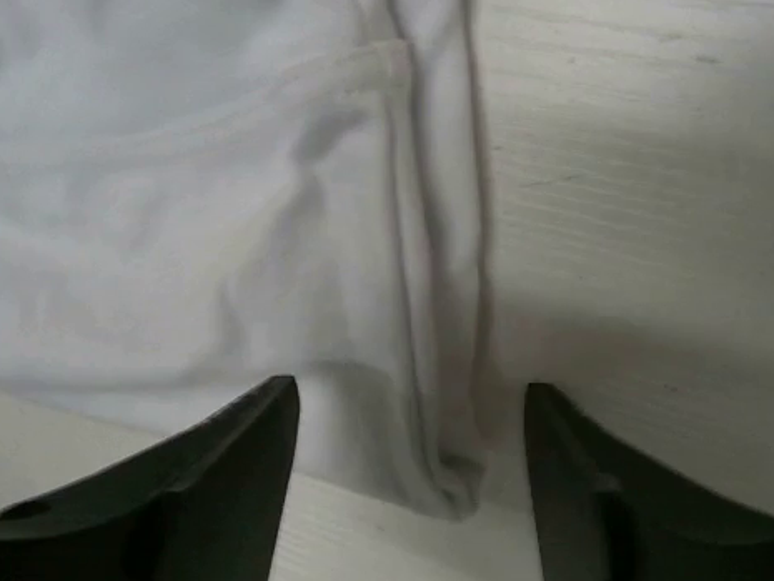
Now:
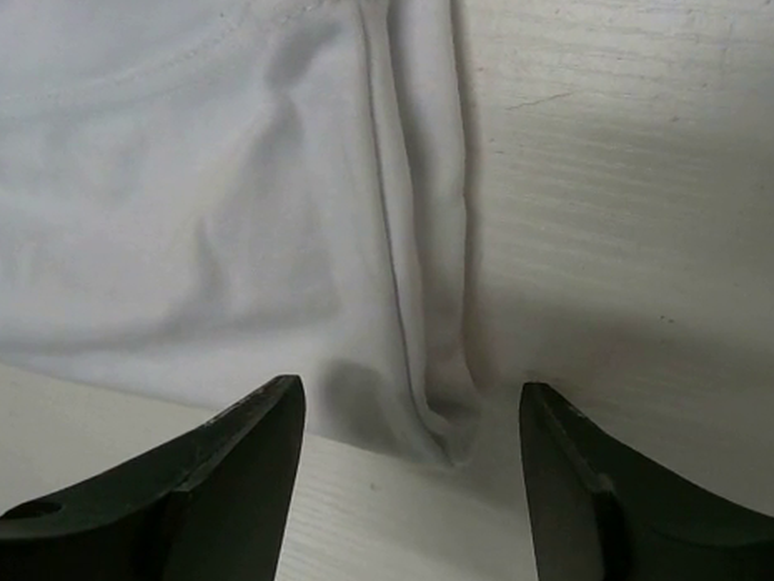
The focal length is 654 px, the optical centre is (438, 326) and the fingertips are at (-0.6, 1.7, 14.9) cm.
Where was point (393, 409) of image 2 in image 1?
[404, 461]
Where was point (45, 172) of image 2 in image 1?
[66, 218]
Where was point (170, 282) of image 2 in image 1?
[191, 333]
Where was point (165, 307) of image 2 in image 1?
[185, 358]
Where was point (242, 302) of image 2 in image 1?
[261, 357]
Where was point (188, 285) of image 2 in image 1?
[209, 339]
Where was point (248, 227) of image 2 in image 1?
[267, 286]
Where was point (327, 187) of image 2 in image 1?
[348, 257]
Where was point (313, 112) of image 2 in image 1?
[337, 188]
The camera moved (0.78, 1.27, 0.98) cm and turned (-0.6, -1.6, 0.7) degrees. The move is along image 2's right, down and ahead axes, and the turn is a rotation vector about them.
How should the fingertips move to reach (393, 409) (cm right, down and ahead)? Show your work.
Same point in image 1: (404, 461)
Lens distortion: small
Corrected for the turn = (404, 461) rotated by (0.6, 1.6, -0.7) degrees = (424, 454)
Parallax in y = 454 - 409 = 45 px
Pixels from centre = 454 - 326 = 128 px
Depth = (focal length * move down - pixels from centre * move ahead) / parallax = (654 * 1.27 - 128 * 0.98) / 45 = (830.58 - 125.44) / 45 = 705.14 / 45 = 15.7 cm
Right of the camera = (x - centre x) * depth / focal length = (393 - 438) * 15.7 / 654 = -1.1 cm
Down from the camera = (y - centre y) * depth / focal length = (409 - 326) * 15.7 / 654 = 2.0 cm
From the fingertips = (right, down, depth) - fingertips = (-1.1, 2.0, 15.7) - (-0.6, 1.7, 14.9) = (-0.5, 0.3, 0.8) cm
Would closing now pinch that exact spot? yes
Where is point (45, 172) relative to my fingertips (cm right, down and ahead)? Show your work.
Same point in image 1: (66, 218)
Lens distortion: small
Corrected for the turn = (66, 218) rotated by (0.6, 1.6, -0.7) degrees = (88, 217)
Parallax in y = 217 - 172 = 45 px
Pixels from centre = 217 - 326 = -109 px
Depth = (focal length * move down - pixels from centre * move ahead) / parallax = (654 * 1.27 - (-109) * 0.98) / 45 = (830.58 - (-106.82)) / 45 = 937.4 / 45 = 20.8 cm
Right of the camera: about -12.7 cm
Down from the camera: about -5.0 cm
From the fingertips = (right, down, depth) - fingertips = (-12.7, -5.0, 20.8) - (-0.6, 1.7, 14.9) = (-12.1, -6.7, 5.9) cm
Would closing now pinch that exact spot? no
